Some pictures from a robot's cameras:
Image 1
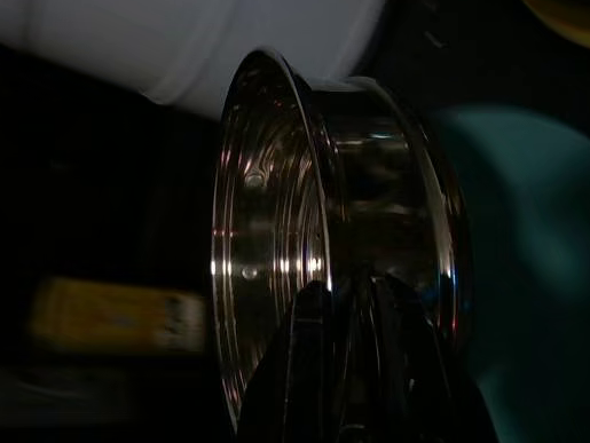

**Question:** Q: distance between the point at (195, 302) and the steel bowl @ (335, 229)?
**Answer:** 0.396 m

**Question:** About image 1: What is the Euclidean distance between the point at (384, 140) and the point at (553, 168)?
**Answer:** 0.091 m

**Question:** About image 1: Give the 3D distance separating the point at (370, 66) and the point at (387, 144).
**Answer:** 0.244 m

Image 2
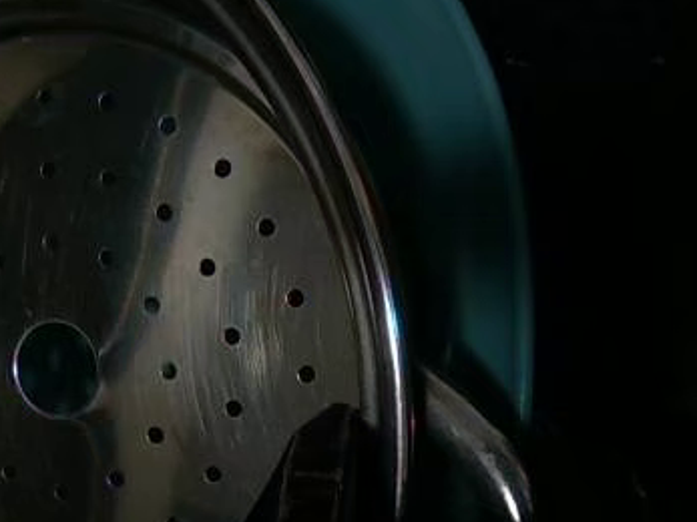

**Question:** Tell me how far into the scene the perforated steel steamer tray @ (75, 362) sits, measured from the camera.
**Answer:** 0.187 m

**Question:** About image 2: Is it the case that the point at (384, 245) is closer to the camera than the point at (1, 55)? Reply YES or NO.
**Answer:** YES

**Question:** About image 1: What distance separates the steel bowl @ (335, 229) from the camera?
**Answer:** 0.106 m

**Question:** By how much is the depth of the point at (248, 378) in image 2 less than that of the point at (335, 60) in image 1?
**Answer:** 0.181 m

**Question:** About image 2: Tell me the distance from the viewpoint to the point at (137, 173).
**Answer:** 0.176 m

